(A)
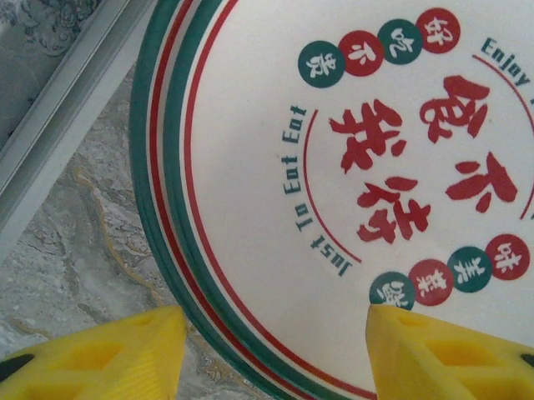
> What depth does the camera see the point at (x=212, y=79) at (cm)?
10.2 cm.
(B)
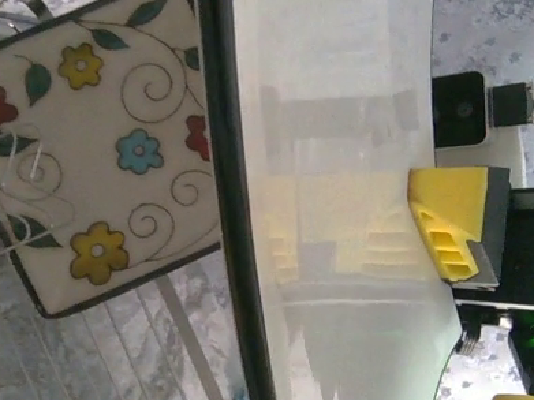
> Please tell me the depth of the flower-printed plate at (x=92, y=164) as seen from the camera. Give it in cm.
41.4 cm.
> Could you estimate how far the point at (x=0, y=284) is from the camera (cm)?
41.3 cm.
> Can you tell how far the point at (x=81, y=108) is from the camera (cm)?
41.2 cm.
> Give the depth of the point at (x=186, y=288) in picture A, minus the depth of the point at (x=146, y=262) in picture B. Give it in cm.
-31.6 cm.
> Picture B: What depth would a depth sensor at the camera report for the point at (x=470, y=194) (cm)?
24.5 cm.
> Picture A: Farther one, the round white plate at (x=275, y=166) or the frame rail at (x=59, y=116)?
The frame rail.
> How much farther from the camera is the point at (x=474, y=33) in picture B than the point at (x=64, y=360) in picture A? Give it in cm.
64.1 cm.
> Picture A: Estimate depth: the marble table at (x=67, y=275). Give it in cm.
13.0 cm.
